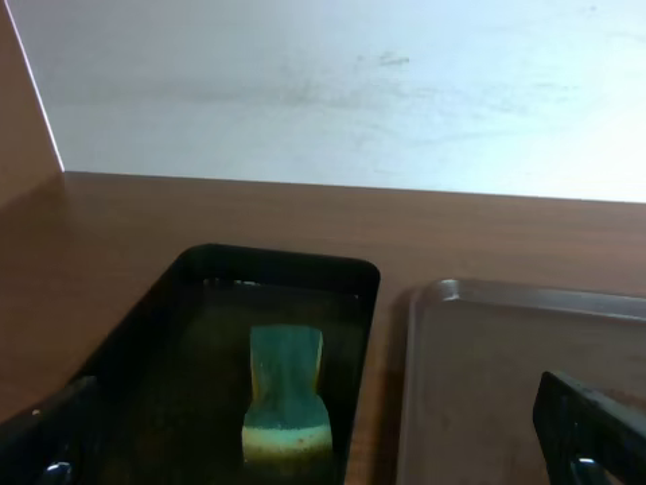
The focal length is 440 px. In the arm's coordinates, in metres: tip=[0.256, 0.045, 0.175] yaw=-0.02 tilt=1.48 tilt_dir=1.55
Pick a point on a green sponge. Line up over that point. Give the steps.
Green sponge: pixel (285, 429)
Spot straight below the gripper: below the image
Offset right in the image ≈ -0.025 m
Offset up in the image ≈ 0.102 m
Image right, in the arm's axes = (cos(yaw), sin(yaw)) = (cos(-0.02), sin(-0.02)) = (1.000, -0.020)
Image up, in the arm's axes = (-sin(yaw), cos(yaw)) = (0.020, 1.000)
Move = offset right * image right + offset up * image up = -0.025 * (1.000, -0.020) + 0.102 * (0.020, 1.000) = (-0.023, 0.102) m
Goal = tip + move = (0.256, 0.045) + (-0.023, 0.102) = (0.233, 0.147) m
Distance to move = sqrt((-0.023)^2 + 0.102^2) = 0.105 m
Lined up before moving (within 0.02 m)? 0.105 >= 0.02, so no
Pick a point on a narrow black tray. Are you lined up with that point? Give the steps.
Narrow black tray: pixel (141, 426)
Spot straight below the gripper: below the image
Offset right in the image ≈ -0.128 m
Offset up in the image ≈ 0.125 m
Image right, in the arm's axes = (cos(yaw), sin(yaw)) = (cos(-0.02), sin(-0.02)) = (1.000, -0.020)
Image up, in the arm's axes = (-sin(yaw), cos(yaw)) = (0.020, 1.000)
Move = offset right * image right + offset up * image up = -0.128 * (1.000, -0.020) + 0.125 * (0.020, 1.000) = (-0.126, 0.128) m
Goal = tip + move = (0.256, 0.045) + (-0.126, 0.128) = (0.130, 0.173) m
Distance to move = sqrt((-0.126)^2 + 0.128^2) = 0.180 m
Lined up (within 0.02 m)? 0.180 >= 0.02, so no
